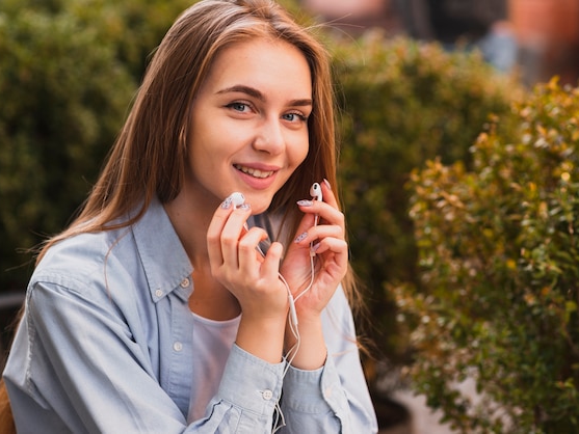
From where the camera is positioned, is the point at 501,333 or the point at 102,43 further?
the point at 102,43

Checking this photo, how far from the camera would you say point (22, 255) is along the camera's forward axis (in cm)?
390

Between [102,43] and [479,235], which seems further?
[102,43]

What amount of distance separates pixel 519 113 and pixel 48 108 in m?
2.27

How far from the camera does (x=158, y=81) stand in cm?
185

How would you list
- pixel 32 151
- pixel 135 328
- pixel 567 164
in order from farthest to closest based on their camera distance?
pixel 32 151 → pixel 567 164 → pixel 135 328

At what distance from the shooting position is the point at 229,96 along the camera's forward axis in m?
1.77

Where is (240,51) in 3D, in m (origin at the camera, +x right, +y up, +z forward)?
(-0.10, 0.35, 1.79)

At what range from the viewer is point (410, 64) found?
4047 mm

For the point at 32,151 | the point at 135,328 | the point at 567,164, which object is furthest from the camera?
the point at 32,151

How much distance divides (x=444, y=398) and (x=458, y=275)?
0.38 metres

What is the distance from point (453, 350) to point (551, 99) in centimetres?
78

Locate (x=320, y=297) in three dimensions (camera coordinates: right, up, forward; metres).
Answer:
(0.07, -0.18, 1.86)

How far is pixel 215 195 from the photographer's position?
1885 millimetres

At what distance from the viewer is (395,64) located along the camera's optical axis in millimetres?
4001

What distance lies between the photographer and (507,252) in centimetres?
237

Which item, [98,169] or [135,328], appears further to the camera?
[98,169]

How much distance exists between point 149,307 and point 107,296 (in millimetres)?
125

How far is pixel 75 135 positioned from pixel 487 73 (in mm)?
2052

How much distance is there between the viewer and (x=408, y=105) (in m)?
3.96

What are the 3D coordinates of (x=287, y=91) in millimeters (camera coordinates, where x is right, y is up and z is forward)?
(-4, 268, 1806)

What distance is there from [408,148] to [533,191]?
1.72 meters

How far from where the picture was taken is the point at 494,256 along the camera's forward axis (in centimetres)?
236
